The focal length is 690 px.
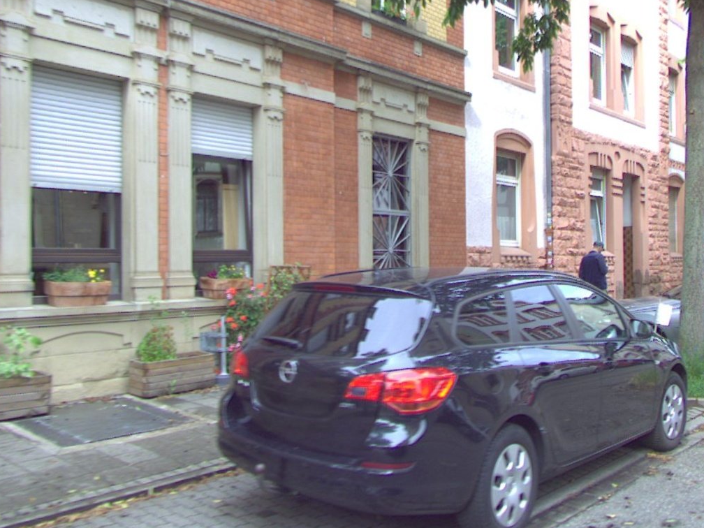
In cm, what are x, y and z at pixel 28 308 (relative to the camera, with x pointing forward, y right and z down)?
(669, -317, 41)

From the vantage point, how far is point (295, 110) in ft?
31.1

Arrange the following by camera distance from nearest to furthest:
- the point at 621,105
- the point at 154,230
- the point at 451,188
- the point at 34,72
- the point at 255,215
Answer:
the point at 34,72 < the point at 154,230 < the point at 255,215 < the point at 451,188 < the point at 621,105

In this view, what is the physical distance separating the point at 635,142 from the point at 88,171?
14.6m

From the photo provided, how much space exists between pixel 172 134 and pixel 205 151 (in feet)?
2.14

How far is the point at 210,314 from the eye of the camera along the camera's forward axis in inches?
329

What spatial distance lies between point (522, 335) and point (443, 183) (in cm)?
795

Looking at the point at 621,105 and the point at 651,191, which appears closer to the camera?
the point at 621,105

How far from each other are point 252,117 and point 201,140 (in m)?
0.87

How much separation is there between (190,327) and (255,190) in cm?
201

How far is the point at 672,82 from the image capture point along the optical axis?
69.8ft

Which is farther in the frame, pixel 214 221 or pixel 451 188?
pixel 451 188

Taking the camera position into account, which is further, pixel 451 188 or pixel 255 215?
pixel 451 188

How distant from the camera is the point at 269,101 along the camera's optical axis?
9029mm

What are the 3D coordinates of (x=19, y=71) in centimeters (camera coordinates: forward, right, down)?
(668, -327, -182)

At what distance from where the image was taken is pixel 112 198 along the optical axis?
26.0ft

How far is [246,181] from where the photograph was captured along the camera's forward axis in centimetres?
923

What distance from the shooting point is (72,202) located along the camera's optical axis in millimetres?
12564

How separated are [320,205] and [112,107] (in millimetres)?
3231

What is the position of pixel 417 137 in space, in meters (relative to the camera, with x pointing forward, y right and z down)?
(11.63, 1.09, -2.03)

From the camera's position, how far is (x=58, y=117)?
7212 mm

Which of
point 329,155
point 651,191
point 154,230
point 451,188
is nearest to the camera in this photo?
point 154,230

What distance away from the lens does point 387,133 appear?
36.7 ft
